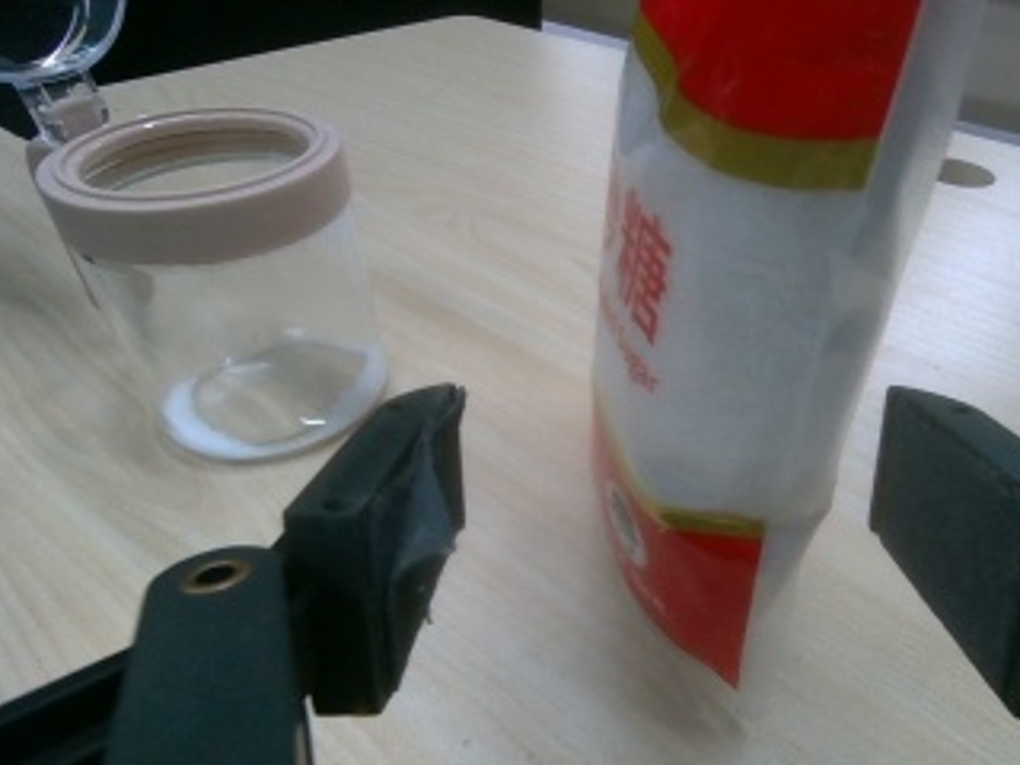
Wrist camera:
Question: Pushing the pouch from its right side in the image, would it travel toward the edge or the middle of the photo? Format: JSON
Answer: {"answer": "the middle"}

Question: Which half of the picture would contain the pouch, right or left, after a flip that keeps the left and right edges where they are? Format: JSON
Answer: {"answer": "right"}

Question: If a radar at the camera scanned the scene, which of the jar or the pouch would give the shorter echo delay? Format: JSON
Answer: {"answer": "the pouch"}

